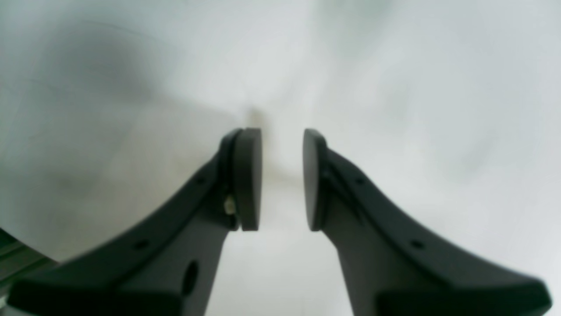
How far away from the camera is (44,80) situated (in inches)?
6.92

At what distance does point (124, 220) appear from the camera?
0.186 metres

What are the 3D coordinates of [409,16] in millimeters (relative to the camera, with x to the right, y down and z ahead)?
(89, -98, 166)

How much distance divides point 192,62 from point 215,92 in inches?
1.05

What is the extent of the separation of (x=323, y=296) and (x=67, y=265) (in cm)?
18.1

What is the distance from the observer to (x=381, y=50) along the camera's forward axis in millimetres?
168

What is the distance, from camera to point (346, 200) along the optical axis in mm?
76

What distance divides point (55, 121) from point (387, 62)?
24.9 centimetres

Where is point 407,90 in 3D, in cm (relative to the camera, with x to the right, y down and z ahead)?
(9.0, -4.8, 17.1)

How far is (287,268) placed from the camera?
0.187 meters

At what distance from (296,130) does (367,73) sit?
64mm

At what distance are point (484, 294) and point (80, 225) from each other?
244mm

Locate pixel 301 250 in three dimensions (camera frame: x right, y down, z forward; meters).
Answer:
(0.016, 0.071, 0.185)

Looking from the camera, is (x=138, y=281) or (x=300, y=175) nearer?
(x=138, y=281)

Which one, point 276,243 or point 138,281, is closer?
point 138,281

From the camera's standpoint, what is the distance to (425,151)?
17.5 centimetres

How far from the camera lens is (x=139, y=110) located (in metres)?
0.177

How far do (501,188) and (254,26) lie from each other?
21.6 cm

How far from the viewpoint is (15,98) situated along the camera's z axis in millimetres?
178

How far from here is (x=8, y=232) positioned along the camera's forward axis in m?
0.190
